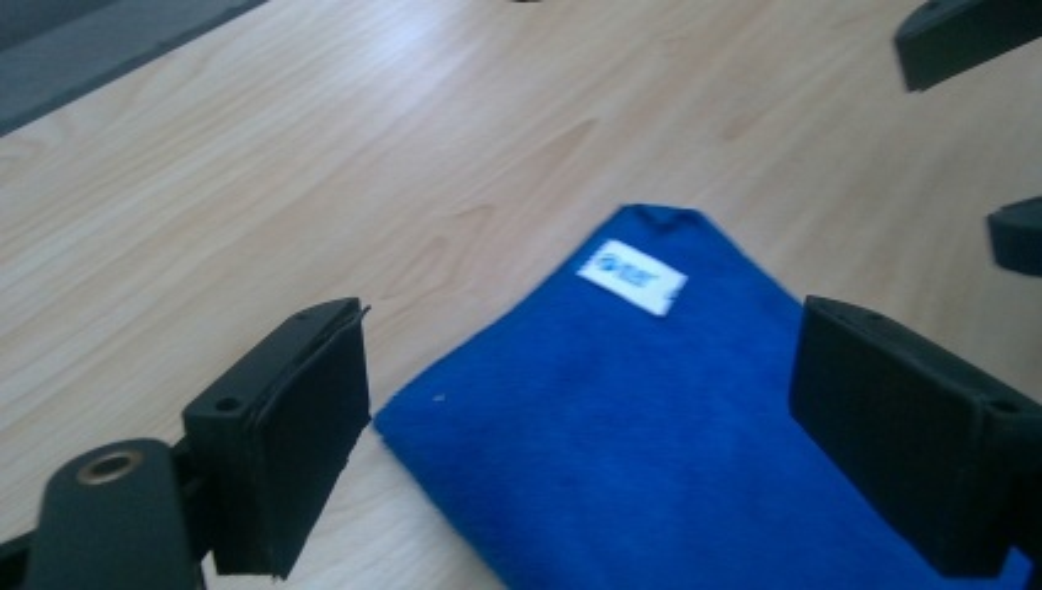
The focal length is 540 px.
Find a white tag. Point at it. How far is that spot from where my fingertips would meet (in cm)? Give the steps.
Where the fingertips would meet: pixel (567, 330), depth ≈ 11.4 cm
White tag: pixel (620, 266), depth ≈ 21.2 cm
Ahead = object depth - fingertip depth = 21.2 - 11.4 = 9.8 cm
Right of the fingertips ≈ 3.0 cm
Down from the fingertips ≈ -1.9 cm
Straight-line distance = √(ahead² + right² + down²) = √(9.8² + 3.0² + (-1.9)²) = 10.4 cm
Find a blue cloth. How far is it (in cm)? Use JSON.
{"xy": [603, 446], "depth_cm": 18.3}
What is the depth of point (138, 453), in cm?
6.4
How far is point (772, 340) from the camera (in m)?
0.203
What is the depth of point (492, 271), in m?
0.217
